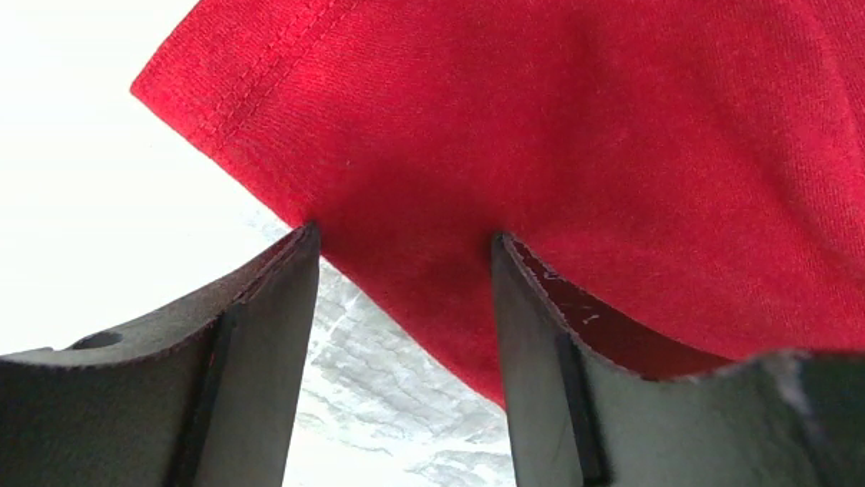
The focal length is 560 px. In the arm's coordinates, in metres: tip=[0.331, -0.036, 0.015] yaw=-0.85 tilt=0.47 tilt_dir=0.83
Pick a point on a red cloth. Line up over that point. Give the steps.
Red cloth: pixel (597, 42)
Going straight down, the gripper lands at: (404, 235)
Error right in the image ≈ 0.045 m
Error up in the image ≈ 0.052 m
Image right, in the arm's axes = (cos(yaw), sin(yaw)) = (cos(-0.85), sin(-0.85)) = (0.660, -0.751)
Image up, in the arm's axes = (-sin(yaw), cos(yaw)) = (0.751, 0.660)
Move = error right × image right + error up × image up = 0.045 × (0.660, -0.751) + 0.052 × (0.751, 0.660) = (0.069, 0.001) m
Target = tip + move = (0.331, -0.036) + (0.069, 0.001) = (0.400, -0.035) m
Length of the move = √(0.069² + 0.001²) = 0.069 m
Lined up already (within 0.02 m)? 0.069 ≥ 0.02, so no
